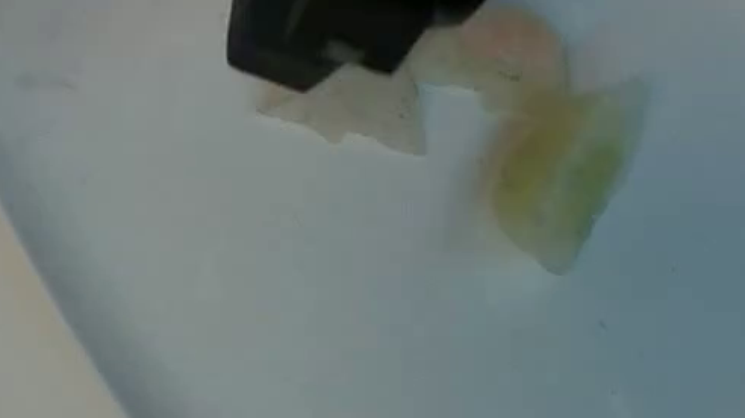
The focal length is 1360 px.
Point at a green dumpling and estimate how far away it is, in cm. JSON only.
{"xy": [562, 167], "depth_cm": 37.6}
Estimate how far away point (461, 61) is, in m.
0.388
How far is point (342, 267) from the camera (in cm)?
37.3
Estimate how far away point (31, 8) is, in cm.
37.0
